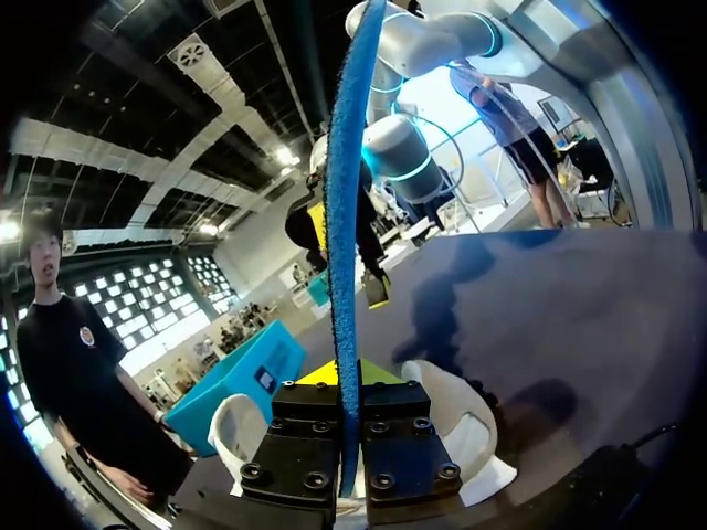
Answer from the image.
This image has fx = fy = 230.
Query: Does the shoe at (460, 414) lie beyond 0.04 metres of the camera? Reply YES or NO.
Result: YES
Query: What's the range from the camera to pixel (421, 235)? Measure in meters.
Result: about 3.77 metres
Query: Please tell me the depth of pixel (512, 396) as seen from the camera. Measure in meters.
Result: about 0.15 metres
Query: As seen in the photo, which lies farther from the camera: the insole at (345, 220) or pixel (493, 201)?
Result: pixel (493, 201)
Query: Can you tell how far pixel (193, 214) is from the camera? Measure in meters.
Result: about 6.82 metres
